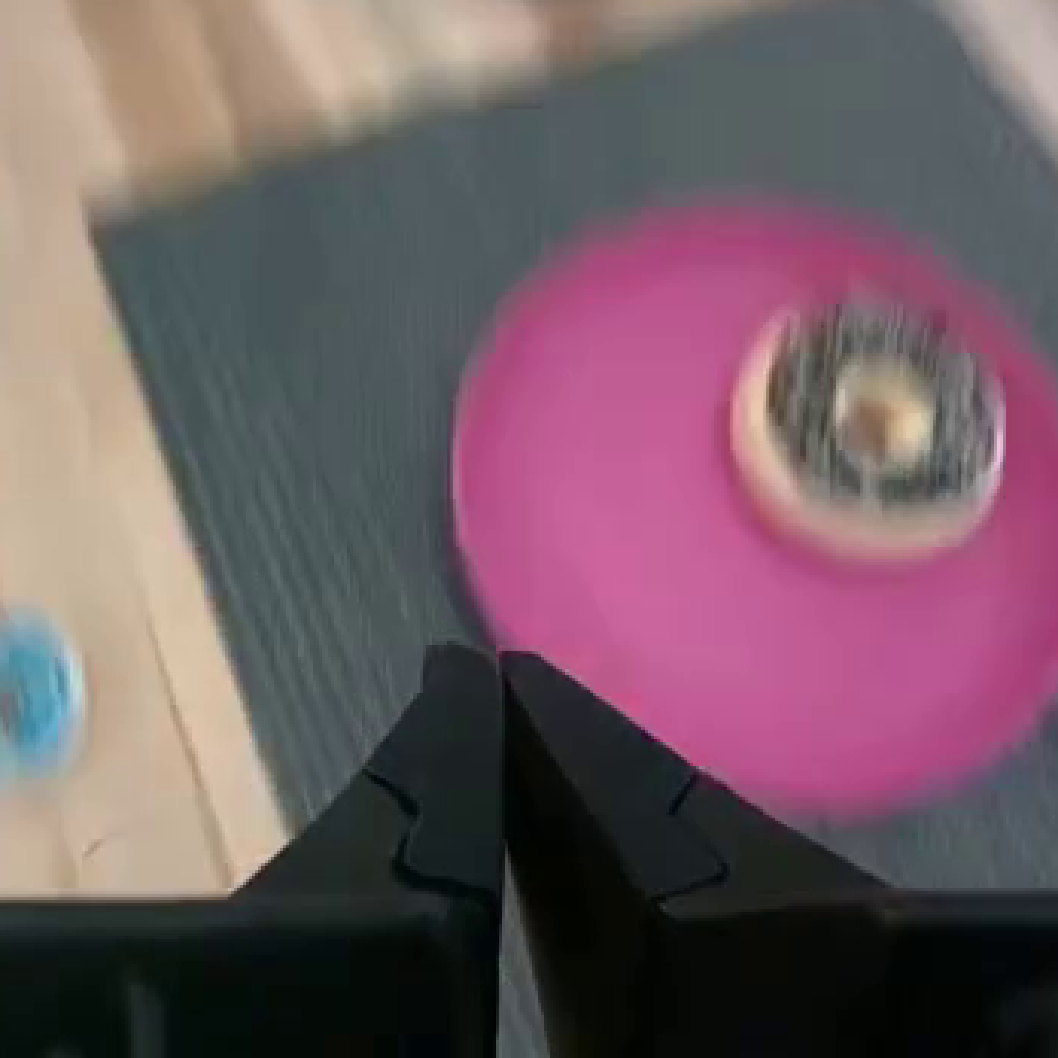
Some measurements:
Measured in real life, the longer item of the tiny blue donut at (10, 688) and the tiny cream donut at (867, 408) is the tiny cream donut.
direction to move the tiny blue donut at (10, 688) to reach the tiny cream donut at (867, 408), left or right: right
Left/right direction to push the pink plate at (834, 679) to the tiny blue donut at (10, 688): left.
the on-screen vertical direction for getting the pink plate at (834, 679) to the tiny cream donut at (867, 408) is up
